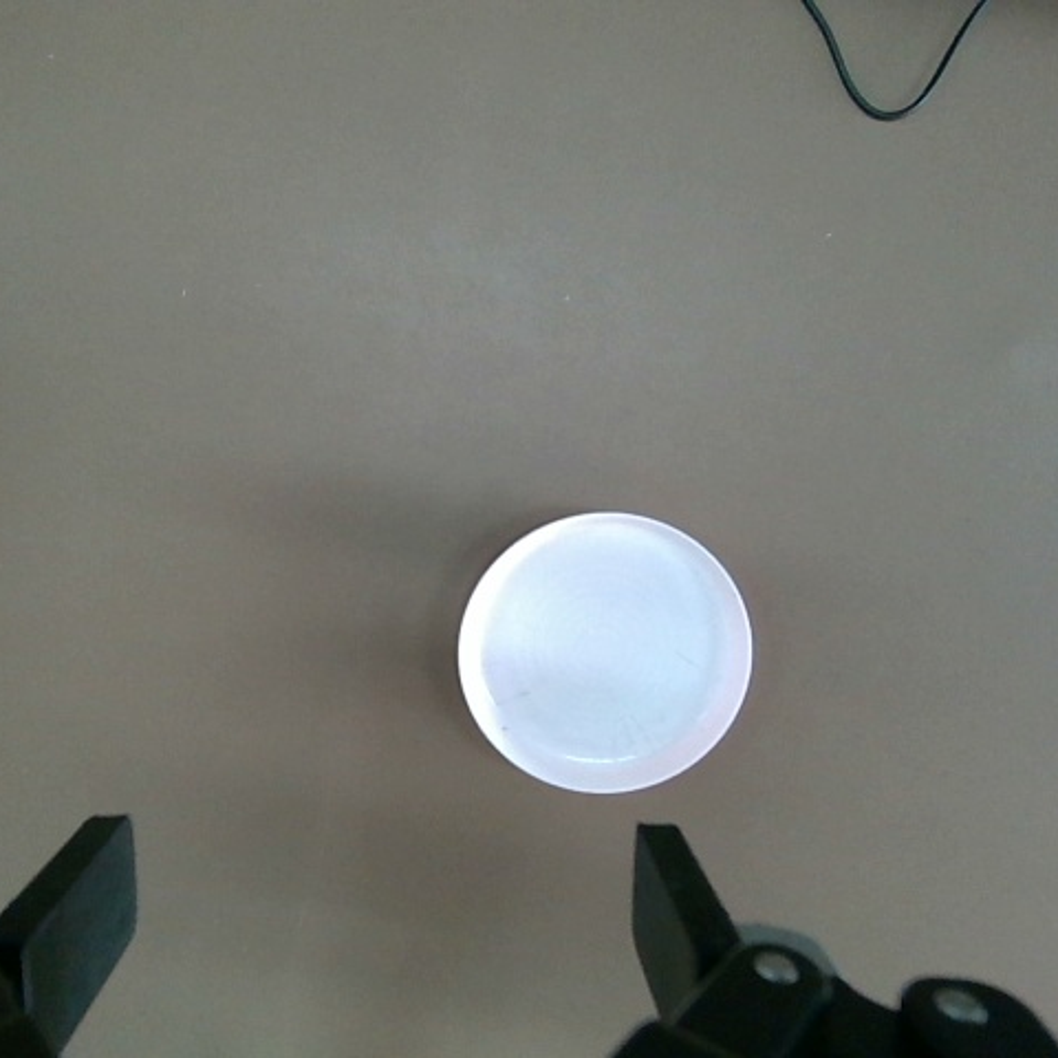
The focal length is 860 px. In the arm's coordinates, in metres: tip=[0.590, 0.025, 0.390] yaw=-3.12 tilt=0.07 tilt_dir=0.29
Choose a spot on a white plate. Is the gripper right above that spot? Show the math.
White plate: at (607, 629)
Spot straight below the gripper: (468, 542)
Gap right in the image ≈ 0.090 m
Gap up in the image ≈ -0.057 m
Image right, in the arm's axes = (cos(yaw), sin(yaw)) = (cos(-3.12), sin(-3.12)) = (-1.000, -0.022)
Image up, in the arm's axes = (-sin(yaw), cos(yaw)) = (0.022, -1.000)
Move = gap right · image right + gap up · image up = 0.090 · (-1.000, -0.022) + (-0.057) · (0.022, -1.000) = (-0.091, 0.055) m
Goal = tip + move = (0.590, 0.025) + (-0.091, 0.055) = (0.499, 0.080) m
Distance to move = √((-0.091)² + 0.055²) = 0.106 m
Lined up (within 0.02 m)? 0.106 ≥ 0.02, so no
